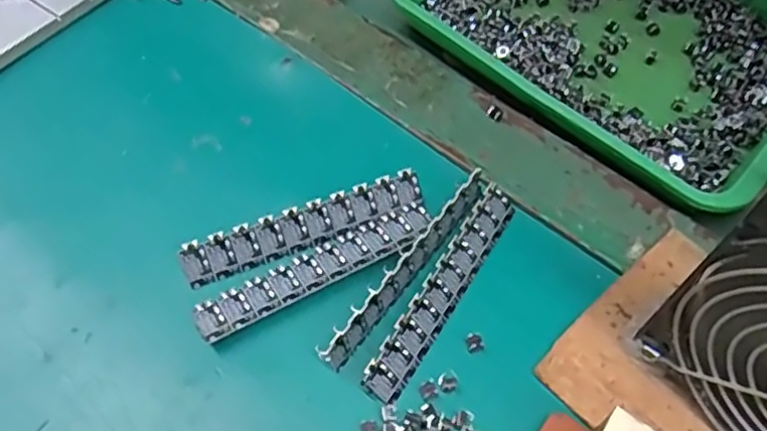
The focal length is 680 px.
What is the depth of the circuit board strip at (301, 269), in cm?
28.8
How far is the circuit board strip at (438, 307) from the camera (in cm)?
28.5
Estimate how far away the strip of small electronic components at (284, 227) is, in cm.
29.7
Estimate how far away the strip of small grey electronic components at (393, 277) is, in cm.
28.5
